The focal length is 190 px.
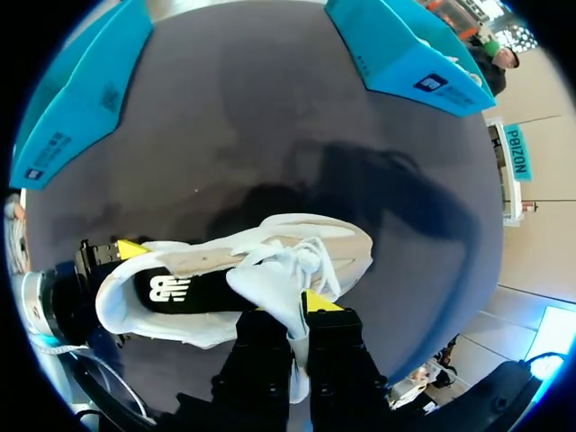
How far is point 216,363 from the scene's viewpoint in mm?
205

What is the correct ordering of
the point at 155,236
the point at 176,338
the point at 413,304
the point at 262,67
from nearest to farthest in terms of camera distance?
the point at 176,338 → the point at 155,236 → the point at 262,67 → the point at 413,304

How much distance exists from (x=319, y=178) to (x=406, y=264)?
0.652 feet

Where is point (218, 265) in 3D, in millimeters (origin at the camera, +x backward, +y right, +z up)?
(-127, -60, -33)

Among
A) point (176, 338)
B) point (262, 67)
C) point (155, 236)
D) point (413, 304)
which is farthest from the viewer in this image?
point (413, 304)

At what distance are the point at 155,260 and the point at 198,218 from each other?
87mm

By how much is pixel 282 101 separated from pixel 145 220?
0.784ft

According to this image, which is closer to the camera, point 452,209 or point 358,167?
point 358,167

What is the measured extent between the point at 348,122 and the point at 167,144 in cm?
25.0

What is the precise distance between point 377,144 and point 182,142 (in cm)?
27.3

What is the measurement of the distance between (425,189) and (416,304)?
8.44 inches

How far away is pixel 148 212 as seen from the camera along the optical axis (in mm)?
183

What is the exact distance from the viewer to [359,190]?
0.247 metres

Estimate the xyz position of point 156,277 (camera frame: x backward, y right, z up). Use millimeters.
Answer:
(-152, -154, -60)

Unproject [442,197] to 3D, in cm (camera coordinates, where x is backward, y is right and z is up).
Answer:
(-29.4, 27.7, 4.7)

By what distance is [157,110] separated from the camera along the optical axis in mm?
175

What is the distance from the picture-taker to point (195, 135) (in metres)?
0.194

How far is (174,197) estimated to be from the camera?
0.191m

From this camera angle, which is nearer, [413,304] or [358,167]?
[358,167]

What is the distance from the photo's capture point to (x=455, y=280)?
32.1 cm

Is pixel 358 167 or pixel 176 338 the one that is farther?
pixel 358 167

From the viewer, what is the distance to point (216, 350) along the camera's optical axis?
0.675 ft

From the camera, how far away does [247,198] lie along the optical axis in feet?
0.700
